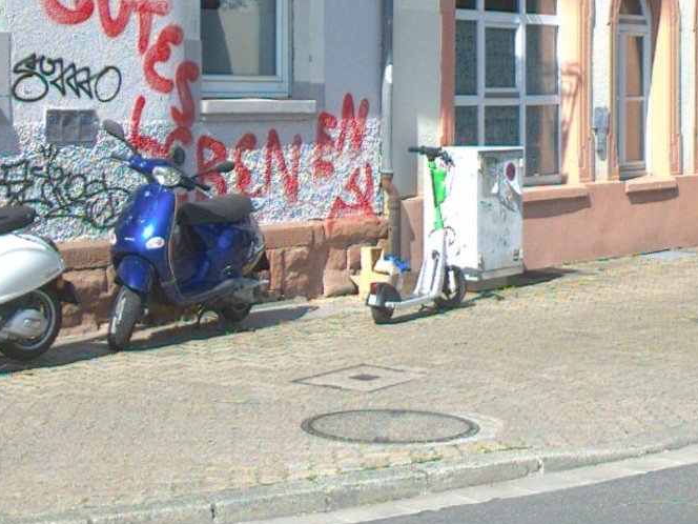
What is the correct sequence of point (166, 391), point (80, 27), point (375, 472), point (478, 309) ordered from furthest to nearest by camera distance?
point (478, 309), point (80, 27), point (166, 391), point (375, 472)

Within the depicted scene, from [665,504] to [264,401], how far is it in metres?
2.73

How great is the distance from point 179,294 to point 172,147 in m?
1.36

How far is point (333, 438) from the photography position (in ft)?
26.9

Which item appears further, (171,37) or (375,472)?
(171,37)

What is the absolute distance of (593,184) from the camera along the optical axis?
16193mm

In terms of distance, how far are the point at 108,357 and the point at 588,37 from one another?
24.3ft

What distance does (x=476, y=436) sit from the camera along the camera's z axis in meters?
8.21

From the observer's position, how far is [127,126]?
11.3m

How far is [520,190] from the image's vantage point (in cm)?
1397

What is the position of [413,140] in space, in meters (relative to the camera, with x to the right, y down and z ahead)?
(0.54, -0.96, 14.04)

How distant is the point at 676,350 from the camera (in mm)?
10654

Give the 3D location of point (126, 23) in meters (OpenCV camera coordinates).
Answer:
(-1.48, -1.51, 11.35)

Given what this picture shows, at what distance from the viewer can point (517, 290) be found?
1389 cm

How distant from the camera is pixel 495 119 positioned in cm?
1547

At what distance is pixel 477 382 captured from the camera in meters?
9.66

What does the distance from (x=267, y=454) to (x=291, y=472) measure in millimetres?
335

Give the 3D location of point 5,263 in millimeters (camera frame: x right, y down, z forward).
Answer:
(-1882, 3, 9515)

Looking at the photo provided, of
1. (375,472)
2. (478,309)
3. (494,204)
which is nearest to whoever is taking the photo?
(375,472)

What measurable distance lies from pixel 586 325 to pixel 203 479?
506 cm

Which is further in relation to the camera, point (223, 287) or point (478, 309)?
point (478, 309)

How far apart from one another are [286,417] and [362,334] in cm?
287

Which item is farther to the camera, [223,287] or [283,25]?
[283,25]
